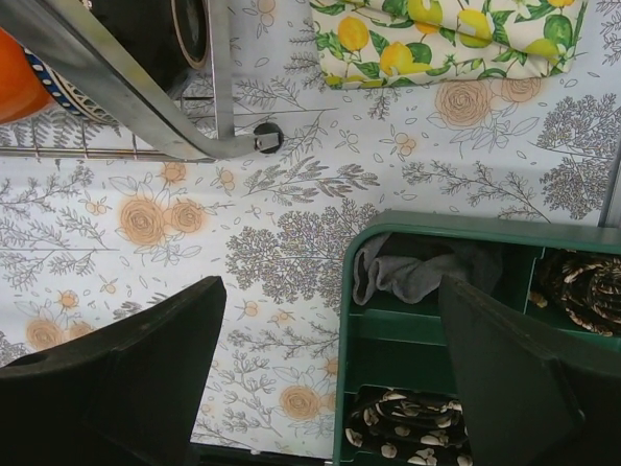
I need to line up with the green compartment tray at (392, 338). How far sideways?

5.1 cm right.

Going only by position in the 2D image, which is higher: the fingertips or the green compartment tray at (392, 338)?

The fingertips.

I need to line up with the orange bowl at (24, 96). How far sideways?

16.9 cm left.

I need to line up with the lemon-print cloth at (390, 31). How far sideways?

3.8 cm right.

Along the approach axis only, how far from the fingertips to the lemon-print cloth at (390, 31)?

19.7 cm.

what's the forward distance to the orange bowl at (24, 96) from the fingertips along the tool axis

11.8 cm.

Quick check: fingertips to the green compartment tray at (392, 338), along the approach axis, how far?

7.6 cm.

